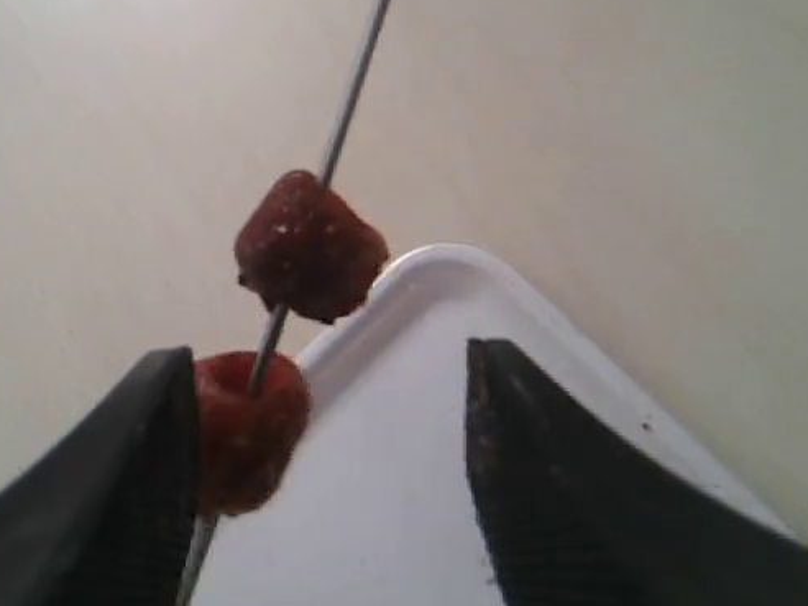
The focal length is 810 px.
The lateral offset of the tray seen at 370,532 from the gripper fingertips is 1.7 cm to the right.
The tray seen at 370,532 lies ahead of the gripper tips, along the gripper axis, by 11.9 cm.
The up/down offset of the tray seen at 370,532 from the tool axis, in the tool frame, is 13.7 cm down.
